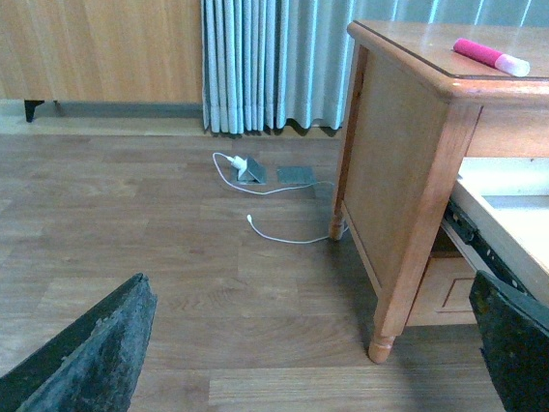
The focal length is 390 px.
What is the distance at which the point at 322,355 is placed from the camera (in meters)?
0.699

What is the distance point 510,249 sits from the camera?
388 mm

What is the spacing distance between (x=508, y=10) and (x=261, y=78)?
2.808 ft

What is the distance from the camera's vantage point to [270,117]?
1.476 metres

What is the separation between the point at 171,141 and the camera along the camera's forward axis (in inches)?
56.03

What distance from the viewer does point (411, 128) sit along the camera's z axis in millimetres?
503

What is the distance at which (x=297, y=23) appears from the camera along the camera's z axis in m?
1.307

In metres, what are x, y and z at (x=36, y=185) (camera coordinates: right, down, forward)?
(-0.707, -0.062, 1.127)

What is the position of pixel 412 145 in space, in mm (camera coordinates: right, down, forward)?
(178, -78, 501)

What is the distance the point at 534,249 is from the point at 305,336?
46.1 centimetres

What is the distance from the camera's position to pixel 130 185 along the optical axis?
3.792ft

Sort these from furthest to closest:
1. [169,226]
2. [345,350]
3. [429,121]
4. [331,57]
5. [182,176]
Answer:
1. [331,57]
2. [182,176]
3. [169,226]
4. [345,350]
5. [429,121]

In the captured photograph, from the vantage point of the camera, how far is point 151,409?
1.964 ft

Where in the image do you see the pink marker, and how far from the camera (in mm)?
[491,58], 427 mm

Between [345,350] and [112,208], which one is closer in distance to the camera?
[345,350]

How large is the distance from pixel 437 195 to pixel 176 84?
3.987 ft

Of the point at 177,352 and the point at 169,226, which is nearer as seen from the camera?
the point at 177,352

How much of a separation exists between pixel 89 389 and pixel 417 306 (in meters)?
0.590
